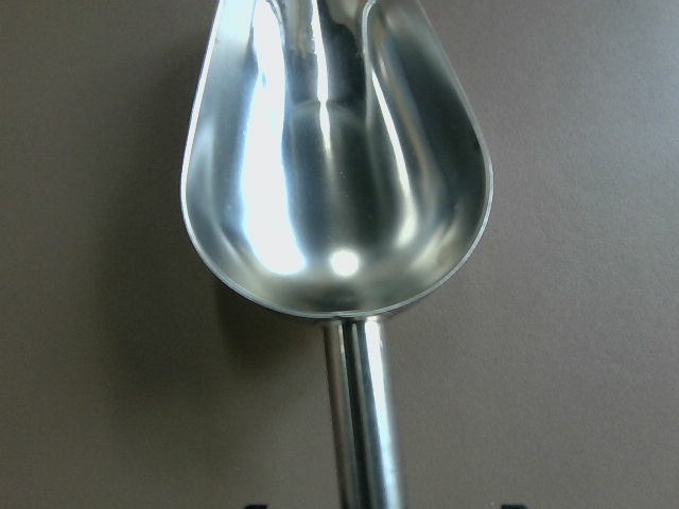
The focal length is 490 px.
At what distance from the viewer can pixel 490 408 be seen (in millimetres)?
180

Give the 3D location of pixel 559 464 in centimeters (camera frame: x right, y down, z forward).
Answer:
(7.9, 7.7, 17.7)

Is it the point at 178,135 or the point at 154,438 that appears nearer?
the point at 154,438

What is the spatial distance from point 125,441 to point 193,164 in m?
0.10

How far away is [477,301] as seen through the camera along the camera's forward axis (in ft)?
0.61

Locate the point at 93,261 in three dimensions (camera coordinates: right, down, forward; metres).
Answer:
(-0.095, 0.003, 0.188)

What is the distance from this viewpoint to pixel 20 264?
188 mm

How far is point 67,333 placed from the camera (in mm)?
183

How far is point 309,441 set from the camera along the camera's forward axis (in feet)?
0.58

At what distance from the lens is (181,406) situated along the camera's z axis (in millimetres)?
179

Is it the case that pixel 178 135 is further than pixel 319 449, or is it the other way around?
pixel 178 135

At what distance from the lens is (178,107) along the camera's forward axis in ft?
0.66

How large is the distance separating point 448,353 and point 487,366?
0.01m

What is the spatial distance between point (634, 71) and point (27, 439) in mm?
278

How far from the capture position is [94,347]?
0.18 m

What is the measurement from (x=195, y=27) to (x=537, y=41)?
0.14 meters

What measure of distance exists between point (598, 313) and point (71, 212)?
0.21 m

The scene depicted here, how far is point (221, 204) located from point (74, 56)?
0.11 meters

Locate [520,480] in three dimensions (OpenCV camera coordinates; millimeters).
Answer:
(64, 82, 176)

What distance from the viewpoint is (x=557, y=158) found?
0.20 metres
